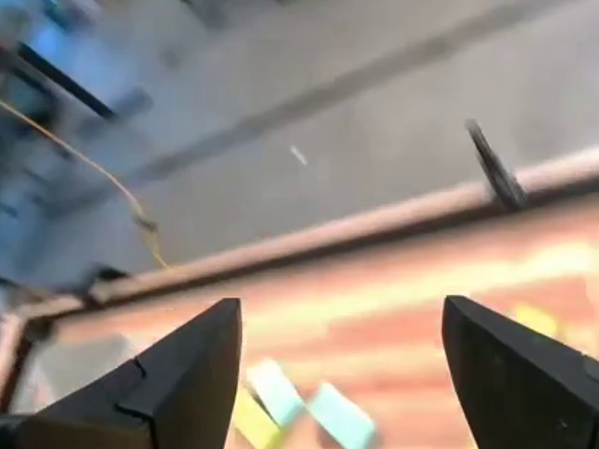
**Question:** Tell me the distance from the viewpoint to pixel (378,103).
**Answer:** The z-distance from the camera to pixel (378,103) is 1886 millimeters.

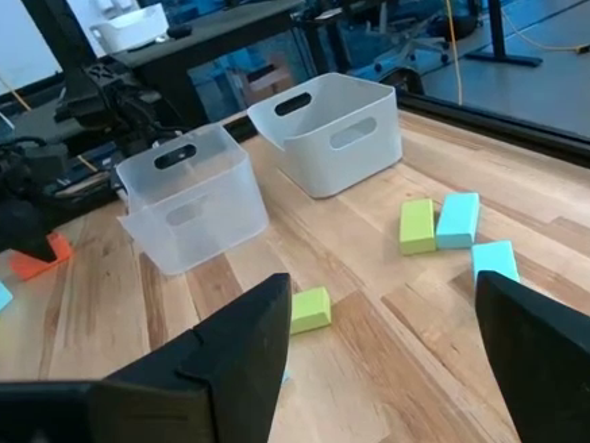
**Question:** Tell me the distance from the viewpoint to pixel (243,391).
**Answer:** The z-distance from the camera to pixel (243,391) is 73 millimeters.

